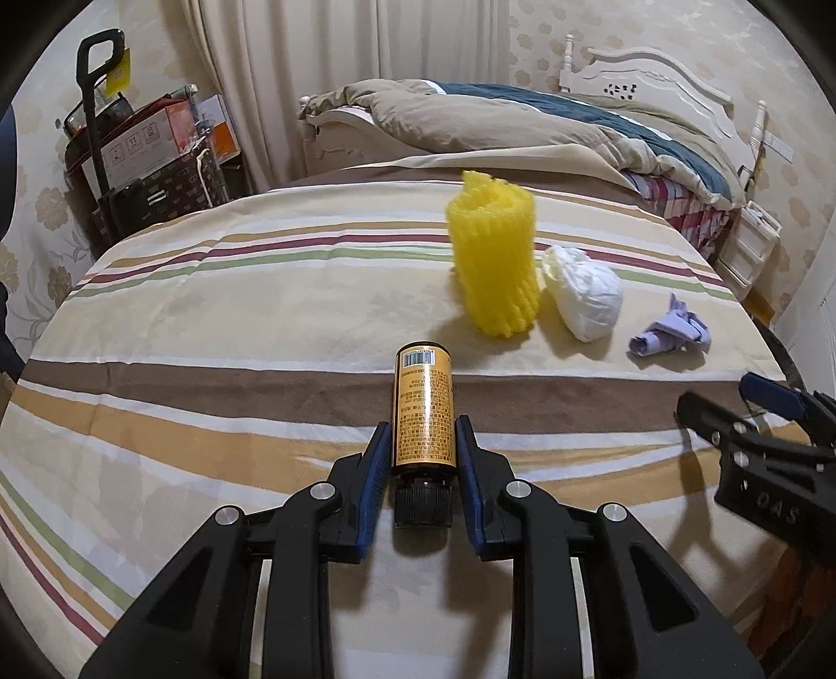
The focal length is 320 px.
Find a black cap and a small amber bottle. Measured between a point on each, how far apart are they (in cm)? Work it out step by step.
Black cap: pixel (422, 504), depth ~ 9.6 cm
Small amber bottle: pixel (423, 408), depth ~ 11.1 cm
Gap in the image plane ~ 3.0 cm
Depth gap = 11.1 - 9.6 = 1.5 cm
Total distance = sqrt(gap in the image plane**2 + depth gap**2) = sqrt(3.0**2 + 1.5**2) = 3.4 cm
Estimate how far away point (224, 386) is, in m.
0.145
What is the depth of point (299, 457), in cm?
12.2
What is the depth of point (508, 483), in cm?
7.8
